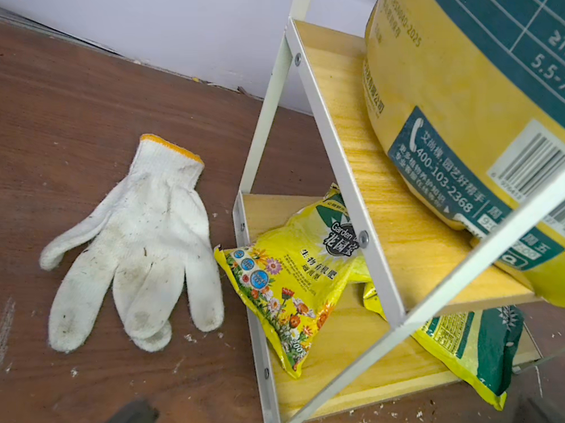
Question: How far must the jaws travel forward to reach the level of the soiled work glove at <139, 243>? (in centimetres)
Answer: 21.1 centimetres

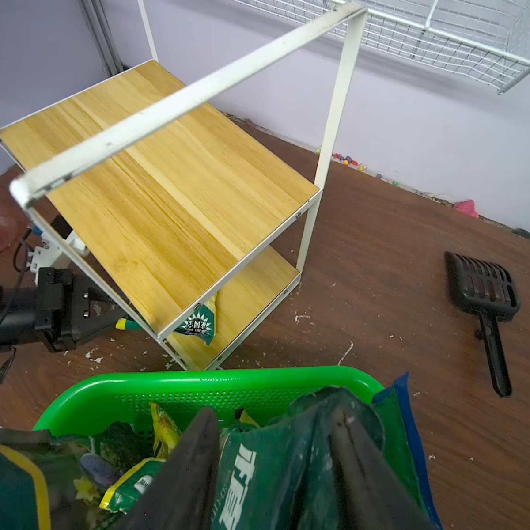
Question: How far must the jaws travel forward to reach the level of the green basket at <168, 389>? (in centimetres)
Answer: 16.4 centimetres

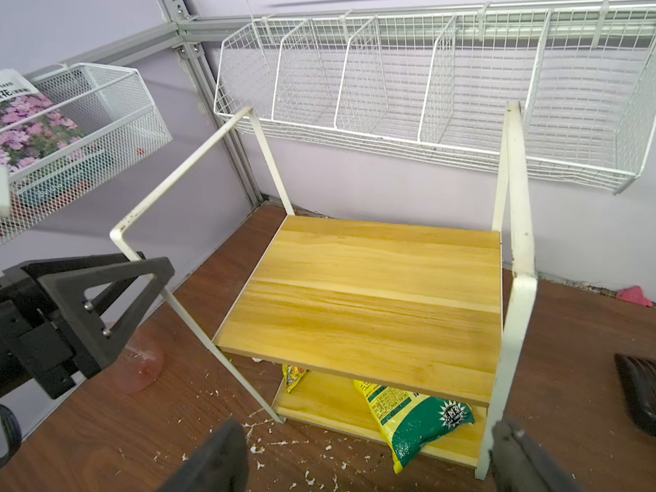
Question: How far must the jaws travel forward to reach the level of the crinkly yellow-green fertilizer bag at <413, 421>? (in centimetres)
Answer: 22.2 centimetres

